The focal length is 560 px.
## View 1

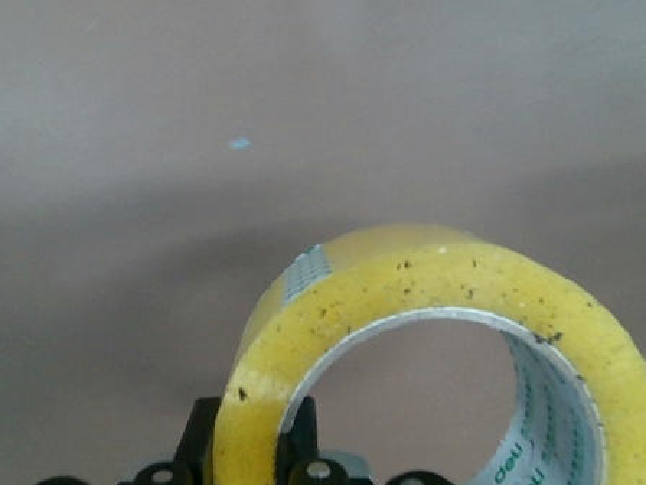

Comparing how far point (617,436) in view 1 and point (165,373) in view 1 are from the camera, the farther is point (165,373) in view 1.
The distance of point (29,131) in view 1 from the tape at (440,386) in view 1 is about 31.7cm.
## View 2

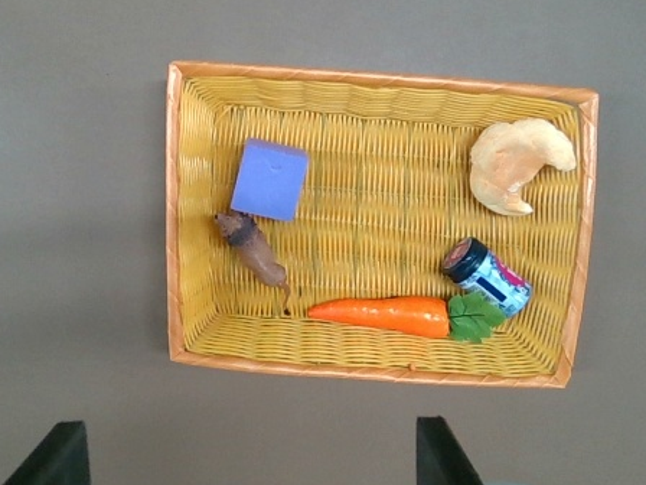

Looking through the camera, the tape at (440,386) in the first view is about 37.1cm away.
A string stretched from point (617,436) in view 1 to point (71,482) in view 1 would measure 12.2cm.
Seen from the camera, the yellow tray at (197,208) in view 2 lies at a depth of 53.4cm.
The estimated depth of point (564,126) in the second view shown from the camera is 52.7cm.
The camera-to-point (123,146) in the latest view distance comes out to 55.9cm.
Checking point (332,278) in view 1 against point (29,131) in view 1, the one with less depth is point (332,278) in view 1.
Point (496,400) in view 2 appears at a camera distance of 62.2cm.
